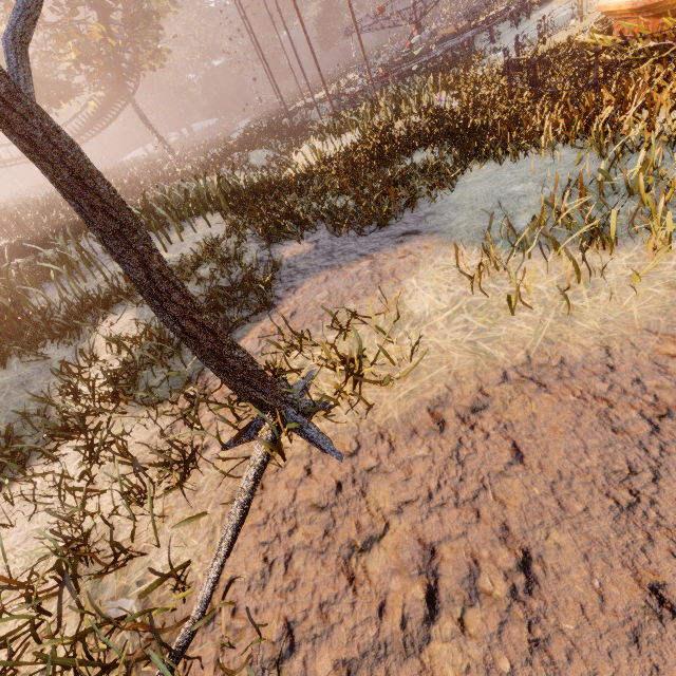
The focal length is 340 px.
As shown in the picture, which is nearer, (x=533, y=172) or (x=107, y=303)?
(x=533, y=172)

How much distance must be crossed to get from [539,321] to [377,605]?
2087 mm

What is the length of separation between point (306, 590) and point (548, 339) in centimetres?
217

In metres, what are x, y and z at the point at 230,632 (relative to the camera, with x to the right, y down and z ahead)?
(-0.56, 1.54, 1.77)

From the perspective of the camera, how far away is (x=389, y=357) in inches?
103

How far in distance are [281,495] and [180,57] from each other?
86.2 meters

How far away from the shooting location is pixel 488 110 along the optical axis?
9.99 metres

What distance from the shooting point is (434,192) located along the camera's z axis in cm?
471

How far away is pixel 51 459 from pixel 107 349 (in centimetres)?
190

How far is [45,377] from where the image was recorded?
445 cm

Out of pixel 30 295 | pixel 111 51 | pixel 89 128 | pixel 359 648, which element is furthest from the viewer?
pixel 89 128

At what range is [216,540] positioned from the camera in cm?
217

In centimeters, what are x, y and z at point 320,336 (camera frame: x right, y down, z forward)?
(-17, -2, 339)

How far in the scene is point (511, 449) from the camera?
1.91 meters

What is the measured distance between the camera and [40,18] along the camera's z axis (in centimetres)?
2259

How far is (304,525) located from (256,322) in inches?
99.0

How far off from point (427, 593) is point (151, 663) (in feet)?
4.92

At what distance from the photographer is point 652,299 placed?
2.24 metres

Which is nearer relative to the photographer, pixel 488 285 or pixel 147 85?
pixel 488 285

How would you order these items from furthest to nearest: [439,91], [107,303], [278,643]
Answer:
[439,91] > [107,303] > [278,643]

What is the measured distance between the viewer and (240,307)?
4.22 metres

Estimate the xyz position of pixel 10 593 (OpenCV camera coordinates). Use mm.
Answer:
(-2240, 1742, 2309)

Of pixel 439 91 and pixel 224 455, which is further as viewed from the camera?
pixel 439 91
